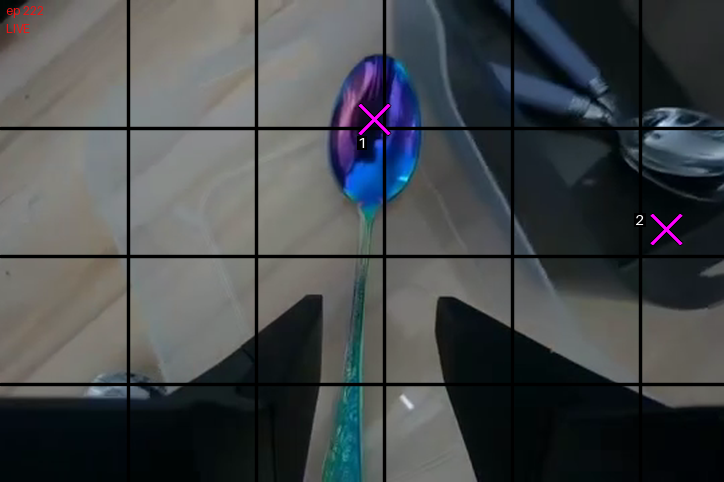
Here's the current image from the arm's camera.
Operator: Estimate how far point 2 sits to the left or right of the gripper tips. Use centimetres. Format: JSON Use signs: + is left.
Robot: {"left_cm": -14.6}
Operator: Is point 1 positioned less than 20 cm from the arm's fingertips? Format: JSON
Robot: {"answer": true}
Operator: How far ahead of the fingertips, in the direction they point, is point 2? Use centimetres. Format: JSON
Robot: {"answer_cm": 10.4}
